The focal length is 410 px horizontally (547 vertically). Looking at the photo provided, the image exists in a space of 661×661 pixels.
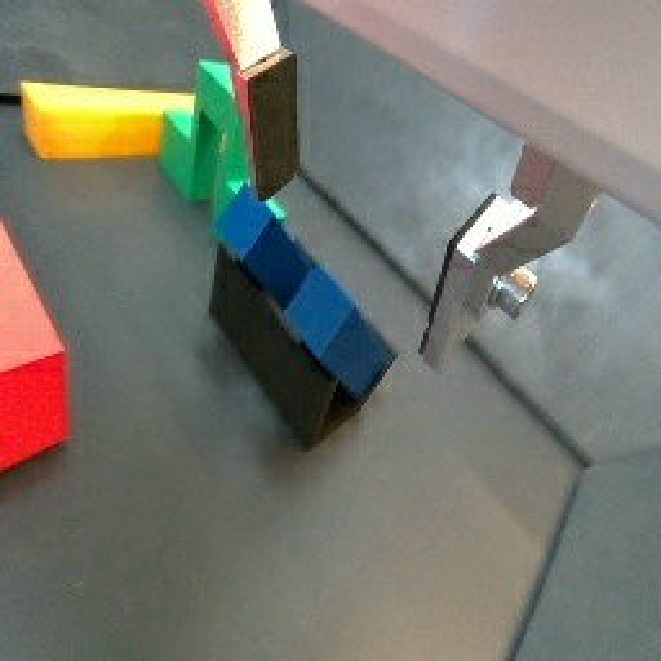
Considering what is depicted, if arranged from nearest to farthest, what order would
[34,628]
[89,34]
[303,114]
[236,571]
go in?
[34,628], [236,571], [89,34], [303,114]

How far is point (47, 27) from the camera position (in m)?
0.41

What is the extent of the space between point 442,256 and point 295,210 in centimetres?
17.3

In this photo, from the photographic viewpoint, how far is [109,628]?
0.568 ft

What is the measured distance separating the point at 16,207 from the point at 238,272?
0.19 meters

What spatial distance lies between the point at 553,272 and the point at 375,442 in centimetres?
25.9

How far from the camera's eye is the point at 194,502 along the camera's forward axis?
221 millimetres

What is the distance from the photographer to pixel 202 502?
0.22 metres

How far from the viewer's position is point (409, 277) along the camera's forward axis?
0.46m

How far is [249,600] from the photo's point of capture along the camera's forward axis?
0.20 meters

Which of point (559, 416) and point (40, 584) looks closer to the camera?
point (40, 584)

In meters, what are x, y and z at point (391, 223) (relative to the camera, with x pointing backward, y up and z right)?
(-0.480, 0.098, 0.081)

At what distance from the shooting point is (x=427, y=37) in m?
0.07

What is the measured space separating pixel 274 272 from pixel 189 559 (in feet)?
0.46

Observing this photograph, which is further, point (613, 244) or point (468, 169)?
point (468, 169)

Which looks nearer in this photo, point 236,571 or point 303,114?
point 236,571

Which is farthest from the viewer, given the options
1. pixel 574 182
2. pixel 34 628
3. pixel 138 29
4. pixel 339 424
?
pixel 138 29

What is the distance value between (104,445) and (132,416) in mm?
21

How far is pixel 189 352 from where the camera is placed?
28.5cm

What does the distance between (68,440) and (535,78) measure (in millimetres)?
241

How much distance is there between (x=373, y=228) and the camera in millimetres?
485

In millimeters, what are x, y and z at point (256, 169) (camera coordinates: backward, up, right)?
(-151, 46, -25)

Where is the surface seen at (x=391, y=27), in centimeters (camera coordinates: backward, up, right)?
(-7.4, 4.2, 1.3)
